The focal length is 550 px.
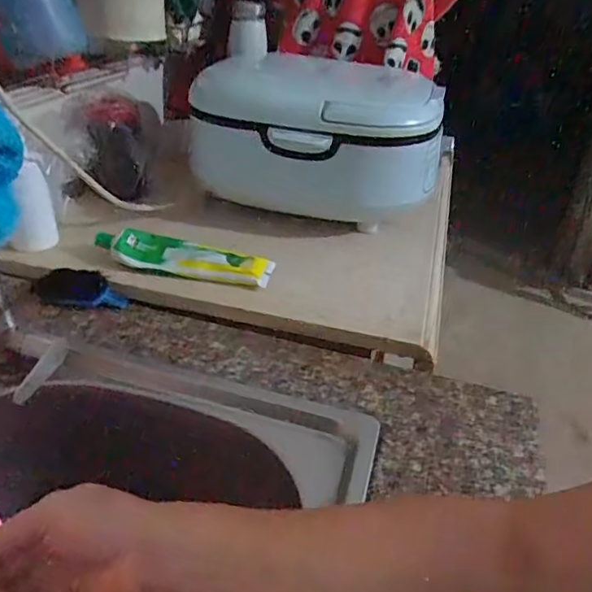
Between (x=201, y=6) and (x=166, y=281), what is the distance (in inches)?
19.52

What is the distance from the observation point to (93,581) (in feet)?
0.98

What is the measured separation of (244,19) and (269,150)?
32.7 centimetres

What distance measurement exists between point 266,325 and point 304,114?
0.25m

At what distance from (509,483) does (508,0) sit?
768 mm

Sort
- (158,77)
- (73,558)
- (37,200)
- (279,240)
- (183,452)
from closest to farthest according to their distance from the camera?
(73,558) < (183,452) < (37,200) < (279,240) < (158,77)

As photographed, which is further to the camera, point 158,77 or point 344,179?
point 158,77

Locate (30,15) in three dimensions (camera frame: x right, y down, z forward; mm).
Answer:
(-276, -292, 571)

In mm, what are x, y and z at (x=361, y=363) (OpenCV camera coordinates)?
(64, 65, 528)

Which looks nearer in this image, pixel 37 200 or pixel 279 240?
pixel 37 200

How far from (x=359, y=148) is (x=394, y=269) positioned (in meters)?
0.15

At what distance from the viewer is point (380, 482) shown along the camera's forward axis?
1.356ft

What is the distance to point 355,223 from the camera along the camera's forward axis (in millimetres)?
697

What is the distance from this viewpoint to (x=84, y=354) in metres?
0.50

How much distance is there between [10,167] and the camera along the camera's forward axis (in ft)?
1.07

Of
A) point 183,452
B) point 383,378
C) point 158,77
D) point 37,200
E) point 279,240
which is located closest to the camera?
point 183,452

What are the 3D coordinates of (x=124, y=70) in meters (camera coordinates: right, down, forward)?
(-0.262, -0.344, 0.836)

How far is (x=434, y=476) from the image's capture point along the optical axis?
0.42 metres

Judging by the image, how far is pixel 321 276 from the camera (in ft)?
1.99

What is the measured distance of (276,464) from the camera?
452 mm

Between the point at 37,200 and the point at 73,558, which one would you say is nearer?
the point at 73,558

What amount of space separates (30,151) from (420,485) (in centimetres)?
52.2

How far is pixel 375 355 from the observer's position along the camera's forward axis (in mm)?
535
